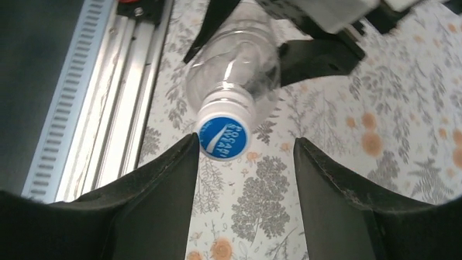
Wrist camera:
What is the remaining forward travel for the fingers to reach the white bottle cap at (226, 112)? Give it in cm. About 1.2 centimetres
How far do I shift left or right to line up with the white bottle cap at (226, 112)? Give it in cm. Left: 1.0 centimetres
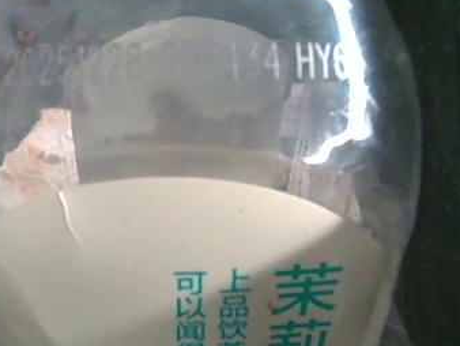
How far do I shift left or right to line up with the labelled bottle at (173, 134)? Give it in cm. Left: 0.1 centimetres
